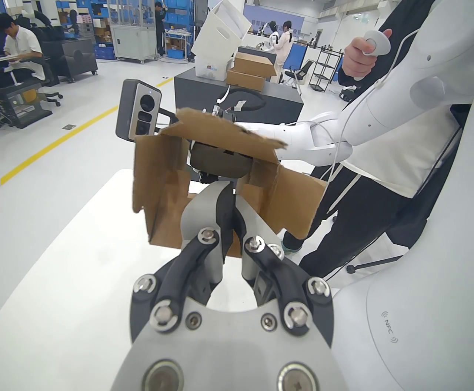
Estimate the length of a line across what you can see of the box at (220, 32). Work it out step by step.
Physical size ≈ 20.7 cm
Opposite edges: (204, 23), (240, 43)
Size in pixels = √((240 − 204)² + (43 − 23)²) = 41 px
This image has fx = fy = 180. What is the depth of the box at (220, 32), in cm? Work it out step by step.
Distance from the camera = focal length × physical size / size in pixels = 180 × 20.7 / 41 = 90.9 cm
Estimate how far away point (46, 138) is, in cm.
183.3
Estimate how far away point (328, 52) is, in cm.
529.7
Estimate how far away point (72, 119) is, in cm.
218.5
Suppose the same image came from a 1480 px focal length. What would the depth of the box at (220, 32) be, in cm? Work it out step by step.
Distance from the camera = focal length × physical size / size in pixels = 1480 × 20.7 / 41 = 747.2 cm
